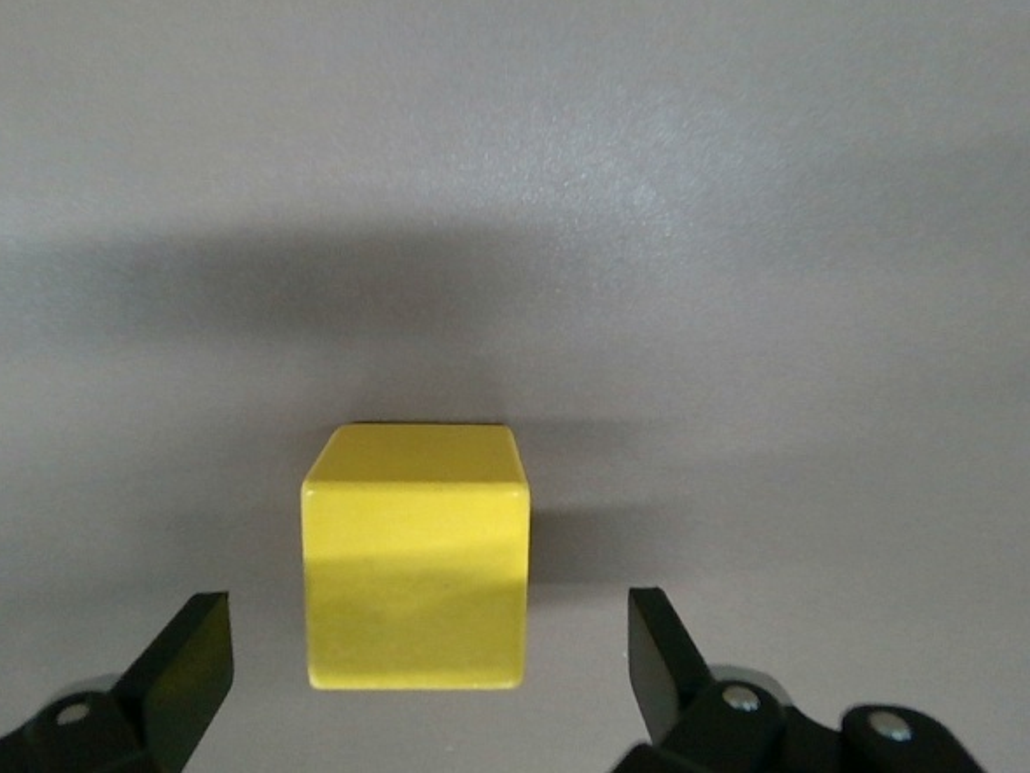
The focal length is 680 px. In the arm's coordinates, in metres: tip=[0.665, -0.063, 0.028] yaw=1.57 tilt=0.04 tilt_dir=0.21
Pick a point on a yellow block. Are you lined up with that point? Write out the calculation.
Yellow block: pixel (413, 506)
Spot straight below the gripper: (430, 602)
Offset right in the picture ≈ -0.002 m
Offset up in the picture ≈ 0.029 m
Picture right, in the arm's axes = (cos(yaw), sin(yaw)) = (cos(1.57), sin(1.57)) = (0.001, 1.000)
Picture up, in the arm's axes = (-sin(yaw), cos(yaw)) = (-1.000, 0.001)
Move = offset right × picture right + offset up × picture up = -0.002 × (0.001, 1.000) + 0.029 × (-1.000, 0.001) = (-0.029, -0.002) m
Goal = tip + move = (0.665, -0.063) + (-0.029, -0.002) = (0.636, -0.065) m
Length of the move = √((-0.029)² + (-0.002)²) = 0.029 m
Lined up (within 0.02 m)? 0.029 ≥ 0.02, so no
